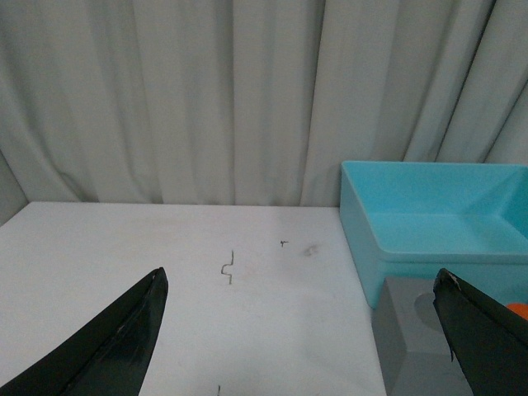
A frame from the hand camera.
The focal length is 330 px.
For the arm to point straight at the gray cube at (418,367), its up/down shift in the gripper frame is 7.7 inches down.
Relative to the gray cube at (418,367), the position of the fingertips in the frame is higher.
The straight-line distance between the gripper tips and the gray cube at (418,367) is 9.9 inches.
